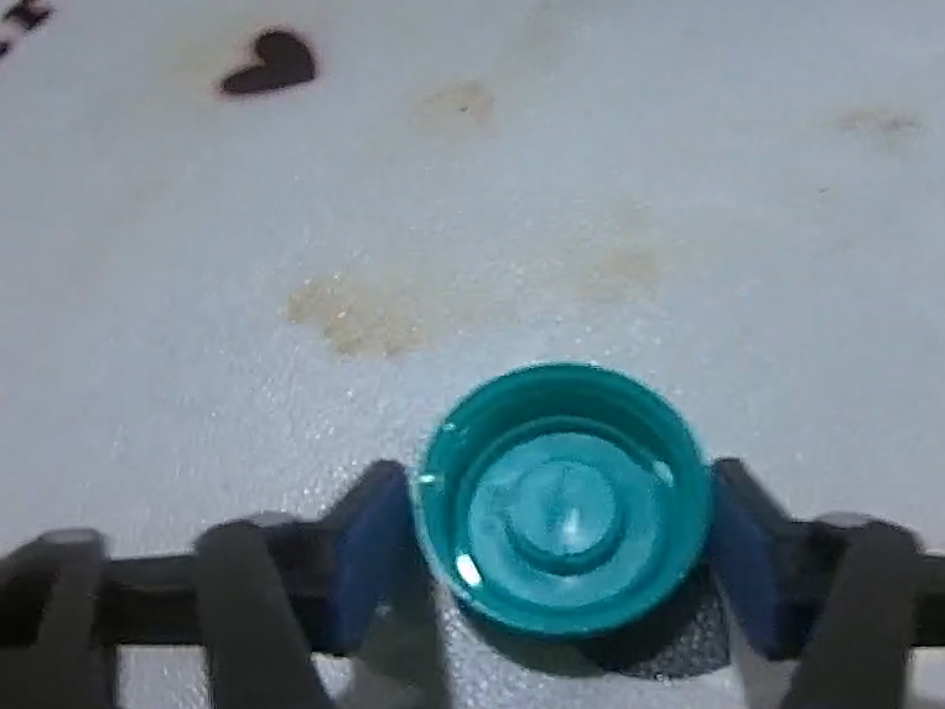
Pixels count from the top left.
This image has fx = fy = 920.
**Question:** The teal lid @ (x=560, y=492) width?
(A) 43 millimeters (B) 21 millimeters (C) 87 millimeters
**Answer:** (A)

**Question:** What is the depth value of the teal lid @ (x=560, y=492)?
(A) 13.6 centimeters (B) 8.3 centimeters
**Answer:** (A)

